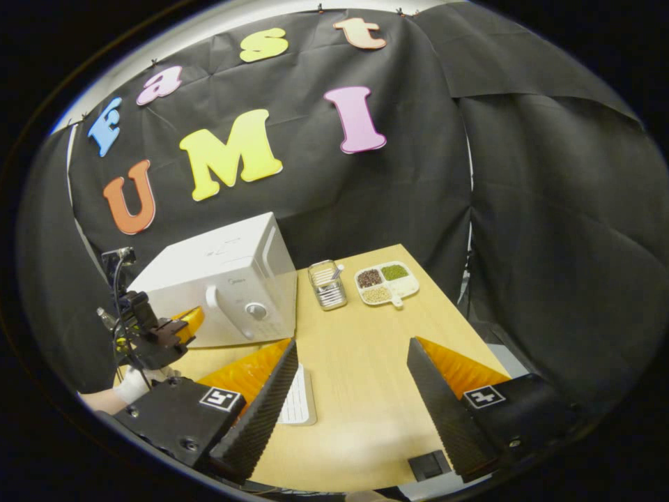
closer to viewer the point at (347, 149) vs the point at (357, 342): the point at (357, 342)
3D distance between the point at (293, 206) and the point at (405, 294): 20.0 inches
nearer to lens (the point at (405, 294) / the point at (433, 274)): the point at (405, 294)
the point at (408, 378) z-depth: 12.5 inches
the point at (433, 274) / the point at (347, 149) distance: 28.2 inches
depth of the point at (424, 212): 32.3 inches
